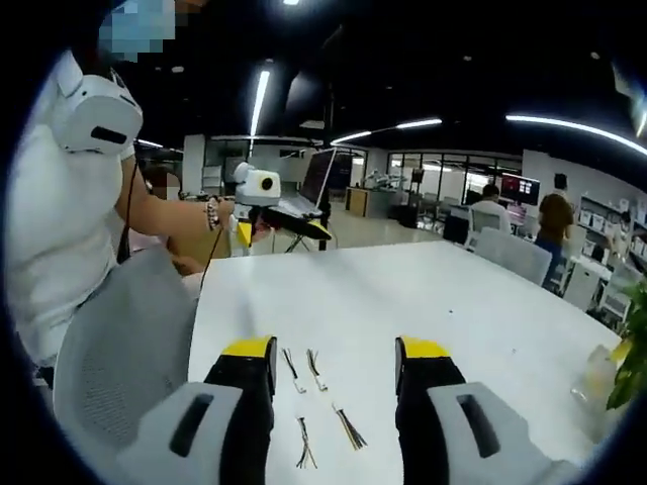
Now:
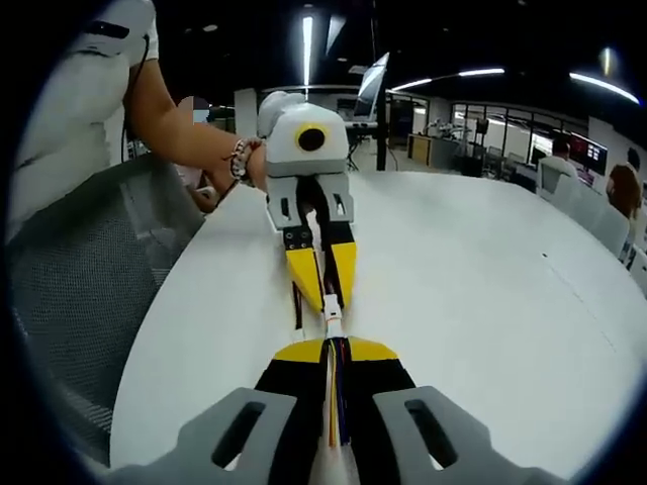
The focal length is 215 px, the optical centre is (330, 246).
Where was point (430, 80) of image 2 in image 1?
[369, 133]
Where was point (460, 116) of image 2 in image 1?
[397, 166]
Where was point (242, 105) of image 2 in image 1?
[190, 150]
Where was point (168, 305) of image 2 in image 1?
[202, 371]
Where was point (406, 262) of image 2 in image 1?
[346, 331]
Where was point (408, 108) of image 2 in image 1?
[347, 160]
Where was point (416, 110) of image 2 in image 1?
[354, 161]
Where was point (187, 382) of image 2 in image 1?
hidden
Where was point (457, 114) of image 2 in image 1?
[394, 163]
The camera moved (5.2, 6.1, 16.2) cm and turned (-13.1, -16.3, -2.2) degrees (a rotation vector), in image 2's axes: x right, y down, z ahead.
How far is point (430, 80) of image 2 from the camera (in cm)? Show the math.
Match in image 1: (369, 133)
Lens distortion: too large to triangulate
Depth by eye ~ 398.8 cm
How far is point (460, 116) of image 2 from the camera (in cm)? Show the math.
Match in image 1: (397, 166)
Lens distortion: too large to triangulate
Depth by eye ~ 462.1 cm
